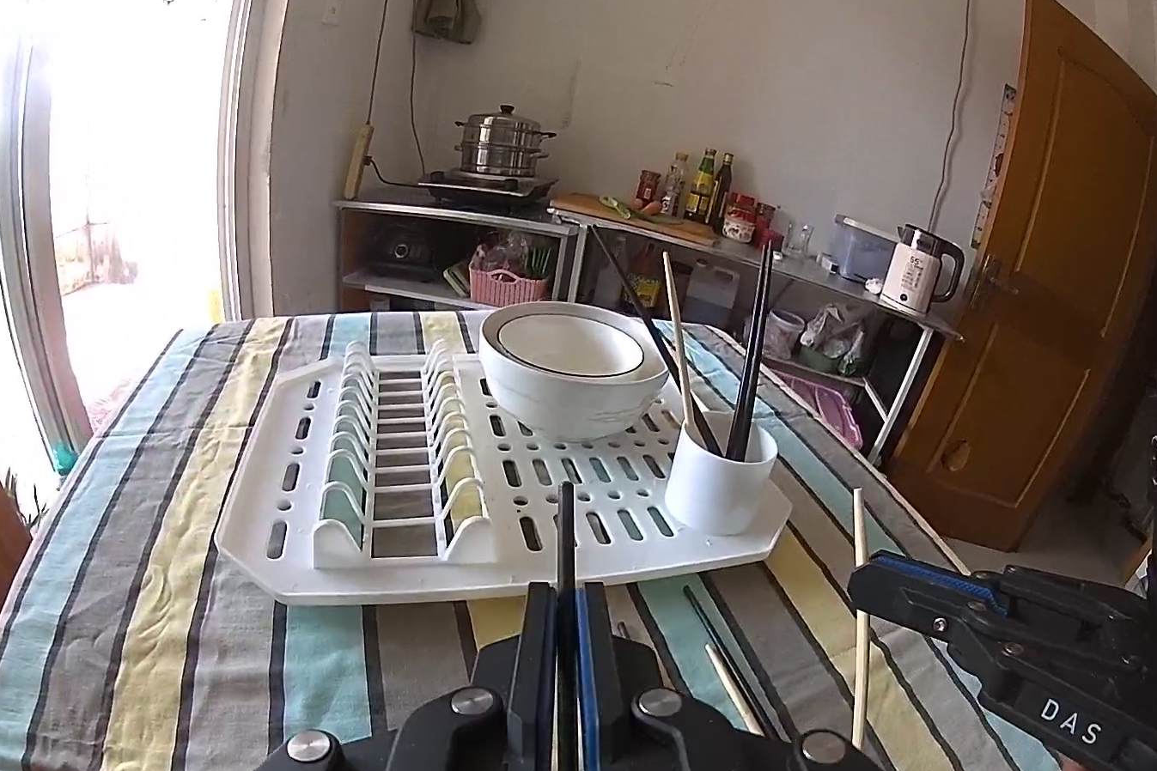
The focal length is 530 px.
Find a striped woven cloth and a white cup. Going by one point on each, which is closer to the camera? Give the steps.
Striped woven cloth: pixel (143, 676), depth ≈ 19.3 cm
White cup: pixel (711, 494), depth ≈ 33.5 cm
Depths: 19.3 < 33.5
Answer: striped woven cloth
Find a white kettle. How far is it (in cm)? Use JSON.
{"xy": [916, 264], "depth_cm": 110.7}
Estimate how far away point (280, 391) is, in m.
0.412
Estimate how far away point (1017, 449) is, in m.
1.363
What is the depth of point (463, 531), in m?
0.284
